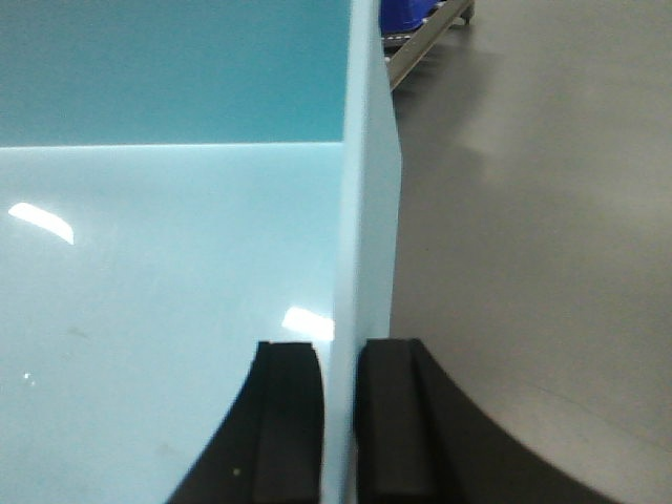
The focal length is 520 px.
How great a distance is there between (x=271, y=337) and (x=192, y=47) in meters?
0.120

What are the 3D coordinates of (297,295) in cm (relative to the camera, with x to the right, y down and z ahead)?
(-1.6, 2.6, 22.0)

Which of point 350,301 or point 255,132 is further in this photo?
point 255,132

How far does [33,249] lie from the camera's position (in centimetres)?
23.7

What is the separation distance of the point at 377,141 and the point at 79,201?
0.159 meters

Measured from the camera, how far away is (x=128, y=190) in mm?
240

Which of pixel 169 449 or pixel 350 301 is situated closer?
pixel 350 301

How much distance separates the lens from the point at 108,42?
0.699 ft

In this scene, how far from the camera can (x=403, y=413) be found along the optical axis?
9.0 cm

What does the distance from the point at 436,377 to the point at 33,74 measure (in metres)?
0.226

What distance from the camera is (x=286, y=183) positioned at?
0.787 feet

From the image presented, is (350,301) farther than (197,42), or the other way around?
(197,42)

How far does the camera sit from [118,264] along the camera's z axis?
0.754 ft

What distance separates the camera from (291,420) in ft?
0.281

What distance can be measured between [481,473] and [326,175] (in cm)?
18.4

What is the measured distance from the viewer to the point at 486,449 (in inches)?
2.91

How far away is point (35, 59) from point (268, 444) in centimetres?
21.7

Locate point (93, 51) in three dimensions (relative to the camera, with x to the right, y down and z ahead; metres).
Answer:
(-0.100, -0.076, 0.217)

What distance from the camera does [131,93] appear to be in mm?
230

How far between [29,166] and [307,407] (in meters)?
0.224

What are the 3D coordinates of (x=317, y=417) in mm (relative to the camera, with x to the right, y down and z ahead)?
(-3, 31, 89)
